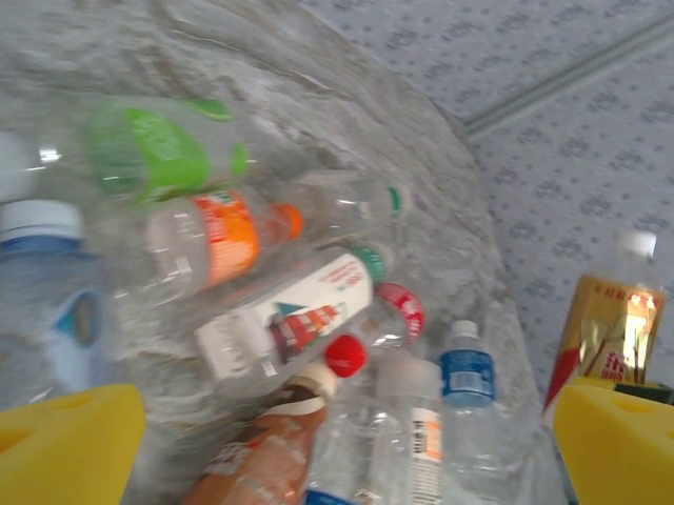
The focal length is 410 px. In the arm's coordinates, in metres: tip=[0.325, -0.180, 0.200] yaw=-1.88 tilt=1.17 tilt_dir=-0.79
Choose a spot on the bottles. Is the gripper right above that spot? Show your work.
Bottles: pixel (283, 320)
Going straight down, the gripper lands at: (76, 446)
Offset right in the picture ≈ 0.070 m
Offset up in the picture ≈ 0.069 m
Picture right, in the arm's axes = (cos(yaw), sin(yaw)) = (cos(-1.88), sin(-1.88)) = (-0.304, -0.953)
Picture up, in the arm's axes = (-sin(yaw), cos(yaw)) = (0.953, -0.304)
Move = offset right · picture right + offset up · picture up = 0.070 · (-0.304, -0.953) + 0.069 · (0.953, -0.304) = (0.044, -0.088) m
Target = tip + move = (0.325, -0.180) + (0.044, -0.088) = (0.369, -0.268) m
Length of the move = √(0.044² + (-0.088)²) = 0.098 m
Lined up (within 0.02 m)? 0.098 ≥ 0.02, so no
